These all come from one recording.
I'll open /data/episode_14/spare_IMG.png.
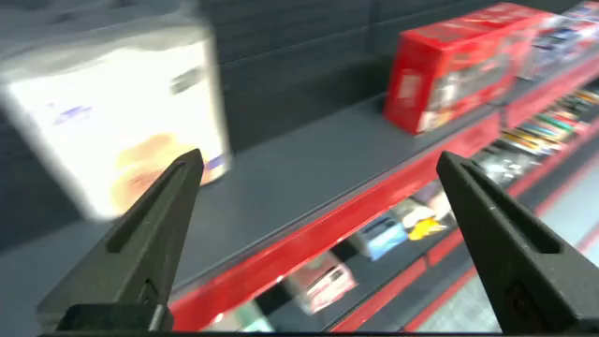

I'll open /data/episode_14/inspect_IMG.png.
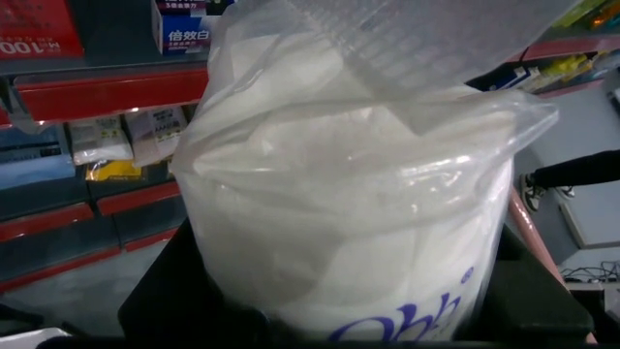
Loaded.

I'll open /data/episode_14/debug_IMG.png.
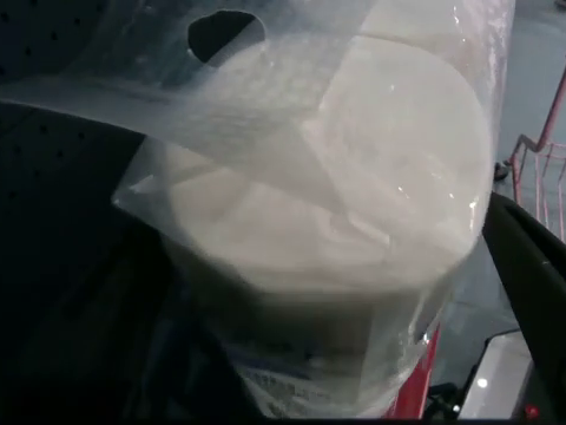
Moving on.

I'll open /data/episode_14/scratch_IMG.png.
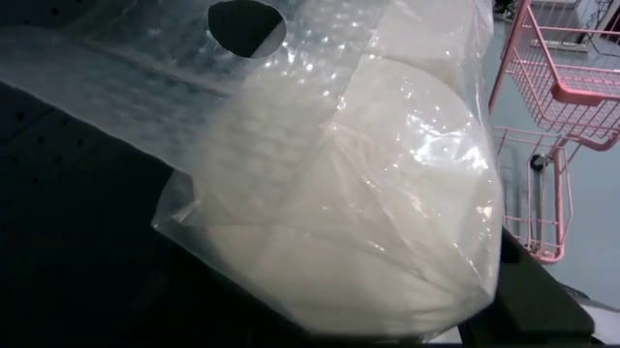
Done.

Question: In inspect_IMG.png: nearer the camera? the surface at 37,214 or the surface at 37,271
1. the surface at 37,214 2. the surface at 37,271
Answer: 1.

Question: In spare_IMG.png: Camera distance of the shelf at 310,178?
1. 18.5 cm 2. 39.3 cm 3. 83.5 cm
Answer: 2.

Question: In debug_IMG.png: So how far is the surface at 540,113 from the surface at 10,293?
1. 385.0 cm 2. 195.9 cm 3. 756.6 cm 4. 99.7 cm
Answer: 2.

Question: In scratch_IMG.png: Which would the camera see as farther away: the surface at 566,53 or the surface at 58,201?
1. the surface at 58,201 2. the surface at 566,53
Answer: 2.

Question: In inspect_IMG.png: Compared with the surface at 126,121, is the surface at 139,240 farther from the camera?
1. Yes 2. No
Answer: 1.

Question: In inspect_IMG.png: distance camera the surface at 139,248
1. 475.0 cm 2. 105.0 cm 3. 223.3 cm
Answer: 2.

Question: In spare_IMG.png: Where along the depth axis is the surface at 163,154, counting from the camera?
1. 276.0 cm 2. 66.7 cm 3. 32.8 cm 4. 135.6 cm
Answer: 3.

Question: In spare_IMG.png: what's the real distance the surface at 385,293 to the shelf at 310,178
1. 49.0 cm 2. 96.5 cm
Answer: 1.

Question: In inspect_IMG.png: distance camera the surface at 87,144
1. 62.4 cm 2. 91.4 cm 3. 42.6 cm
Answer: 1.

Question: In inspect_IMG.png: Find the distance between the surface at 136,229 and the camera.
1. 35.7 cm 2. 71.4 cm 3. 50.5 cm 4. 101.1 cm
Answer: 4.

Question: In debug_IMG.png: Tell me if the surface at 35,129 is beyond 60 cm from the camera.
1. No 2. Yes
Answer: 1.

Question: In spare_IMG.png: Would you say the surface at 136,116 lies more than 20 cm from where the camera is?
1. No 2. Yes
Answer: 2.

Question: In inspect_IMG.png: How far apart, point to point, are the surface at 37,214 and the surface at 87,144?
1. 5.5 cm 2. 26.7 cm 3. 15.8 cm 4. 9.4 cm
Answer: 3.

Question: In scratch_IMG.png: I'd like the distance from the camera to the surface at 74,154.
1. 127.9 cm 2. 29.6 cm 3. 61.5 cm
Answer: 2.

